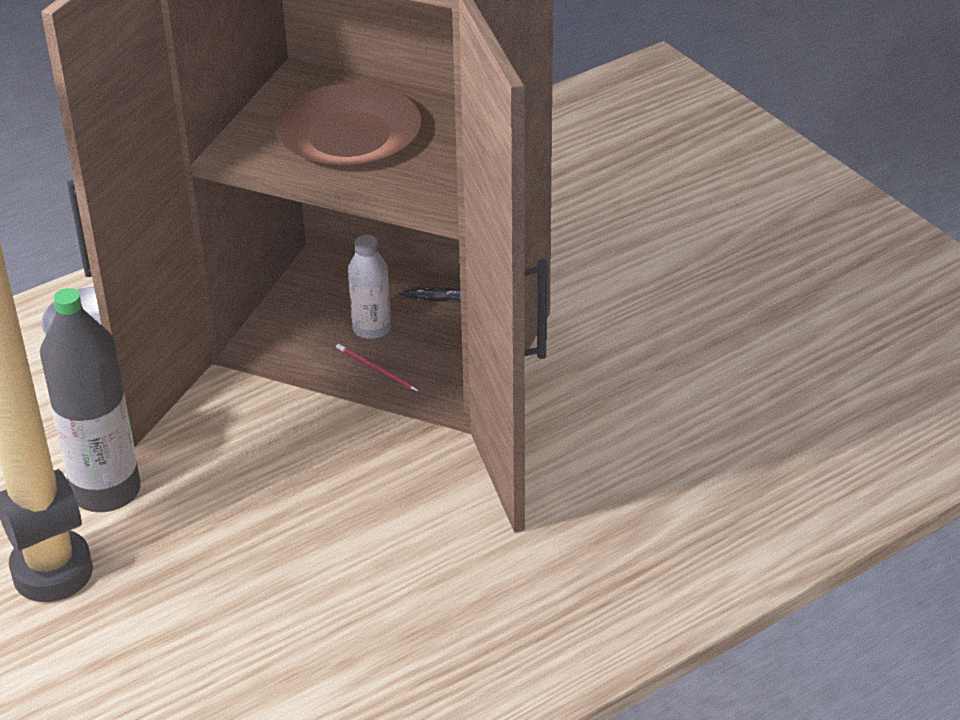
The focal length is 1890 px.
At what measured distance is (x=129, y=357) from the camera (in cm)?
236.7

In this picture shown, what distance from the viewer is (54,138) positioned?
4358mm

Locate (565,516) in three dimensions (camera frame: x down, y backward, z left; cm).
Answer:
(19.3, -234.0, -10.6)

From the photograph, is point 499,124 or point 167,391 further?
point 167,391

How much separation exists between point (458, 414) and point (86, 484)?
48.2 centimetres

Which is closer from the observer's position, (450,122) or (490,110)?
(490,110)

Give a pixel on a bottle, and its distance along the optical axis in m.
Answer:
[369,290], 2.524 m

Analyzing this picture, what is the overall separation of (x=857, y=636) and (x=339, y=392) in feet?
3.766

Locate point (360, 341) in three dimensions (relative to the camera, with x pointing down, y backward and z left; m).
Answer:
(-0.025, -2.575, 0.162)

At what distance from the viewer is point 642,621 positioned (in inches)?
86.95

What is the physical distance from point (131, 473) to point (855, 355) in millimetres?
974

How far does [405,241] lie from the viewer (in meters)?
2.660

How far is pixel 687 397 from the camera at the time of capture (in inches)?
98.51

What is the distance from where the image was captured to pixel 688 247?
2748mm

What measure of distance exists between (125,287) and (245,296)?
0.302 m

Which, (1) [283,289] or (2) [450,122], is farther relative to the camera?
(1) [283,289]

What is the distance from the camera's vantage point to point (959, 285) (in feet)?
8.764

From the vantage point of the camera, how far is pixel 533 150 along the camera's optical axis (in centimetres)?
238.6
